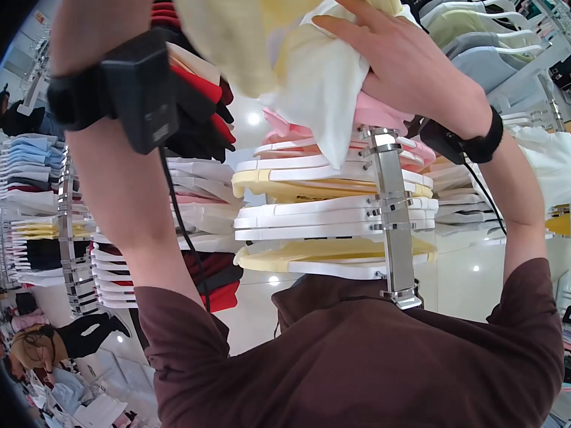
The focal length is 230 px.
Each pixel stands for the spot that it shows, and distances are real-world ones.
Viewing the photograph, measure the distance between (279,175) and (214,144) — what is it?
51.6cm

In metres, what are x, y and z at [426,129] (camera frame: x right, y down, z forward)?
(0.159, -0.099, 0.213)

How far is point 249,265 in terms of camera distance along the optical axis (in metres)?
0.44

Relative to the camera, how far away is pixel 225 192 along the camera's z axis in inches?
24.41

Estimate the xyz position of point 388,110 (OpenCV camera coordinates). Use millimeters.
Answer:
(103, -108, 202)

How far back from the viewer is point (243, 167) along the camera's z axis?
0.46 m

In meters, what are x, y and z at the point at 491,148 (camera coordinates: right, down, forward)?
(0.200, -0.068, 0.151)

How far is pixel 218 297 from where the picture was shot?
0.59 m

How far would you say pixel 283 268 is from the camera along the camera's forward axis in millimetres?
394

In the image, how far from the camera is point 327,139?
0.26m

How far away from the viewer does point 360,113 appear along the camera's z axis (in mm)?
222

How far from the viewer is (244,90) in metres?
0.19

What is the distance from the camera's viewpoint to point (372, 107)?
209 mm

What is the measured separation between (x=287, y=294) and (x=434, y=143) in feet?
1.70

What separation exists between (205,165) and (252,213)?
210 mm
